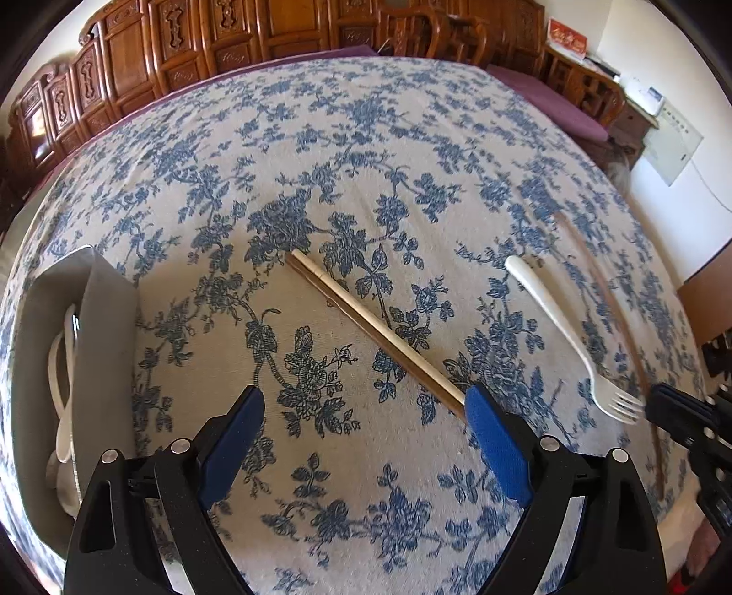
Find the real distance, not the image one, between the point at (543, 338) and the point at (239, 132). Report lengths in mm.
approx. 350 millimeters
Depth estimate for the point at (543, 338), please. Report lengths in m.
approx. 0.155 meters
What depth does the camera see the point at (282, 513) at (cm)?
approx. 11.1 centimeters
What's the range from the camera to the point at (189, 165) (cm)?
approx. 22.1 centimeters
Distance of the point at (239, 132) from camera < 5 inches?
no
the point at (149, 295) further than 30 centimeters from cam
no
